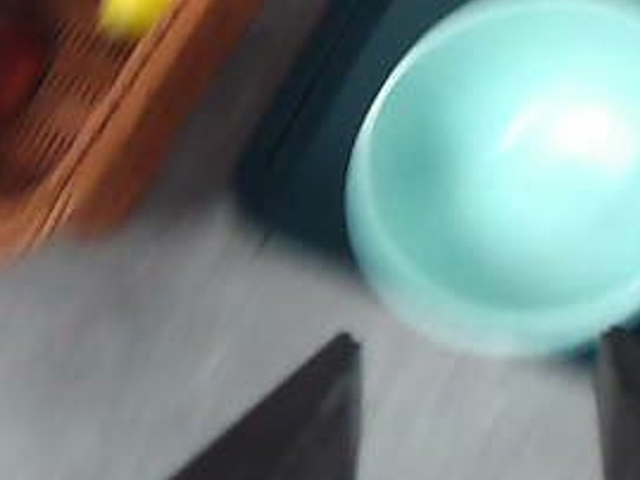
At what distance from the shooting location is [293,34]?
466 millimetres

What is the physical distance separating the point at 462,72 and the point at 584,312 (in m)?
0.106

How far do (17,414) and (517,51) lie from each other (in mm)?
235

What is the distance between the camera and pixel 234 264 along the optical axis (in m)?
0.431

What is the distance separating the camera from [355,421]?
12.0 cm

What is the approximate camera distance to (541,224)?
382 mm

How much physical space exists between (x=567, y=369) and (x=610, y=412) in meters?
0.261

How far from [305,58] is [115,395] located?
0.499ft

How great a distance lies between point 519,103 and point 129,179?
0.159 metres

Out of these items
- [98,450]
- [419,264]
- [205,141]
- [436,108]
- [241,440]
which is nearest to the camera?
[241,440]

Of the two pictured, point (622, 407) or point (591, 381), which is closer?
point (622, 407)

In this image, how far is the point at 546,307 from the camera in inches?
13.54

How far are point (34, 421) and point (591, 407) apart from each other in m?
0.212

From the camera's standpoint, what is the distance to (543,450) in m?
0.354

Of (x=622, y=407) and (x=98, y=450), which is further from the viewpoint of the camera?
(x=98, y=450)

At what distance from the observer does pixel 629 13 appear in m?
0.340

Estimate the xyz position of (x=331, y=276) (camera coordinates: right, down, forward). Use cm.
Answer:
(0.5, 1.4, 41.2)

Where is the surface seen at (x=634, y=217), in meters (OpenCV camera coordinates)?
(0.109, -0.007, 0.367)

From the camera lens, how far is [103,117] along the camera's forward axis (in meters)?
0.397

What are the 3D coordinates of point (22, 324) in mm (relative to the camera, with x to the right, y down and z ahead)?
(-117, 32, 458)

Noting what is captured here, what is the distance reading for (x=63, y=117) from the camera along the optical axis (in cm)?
48.6

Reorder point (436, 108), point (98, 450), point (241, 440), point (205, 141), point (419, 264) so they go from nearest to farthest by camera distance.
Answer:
point (241, 440), point (419, 264), point (436, 108), point (98, 450), point (205, 141)

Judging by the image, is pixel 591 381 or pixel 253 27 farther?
pixel 253 27
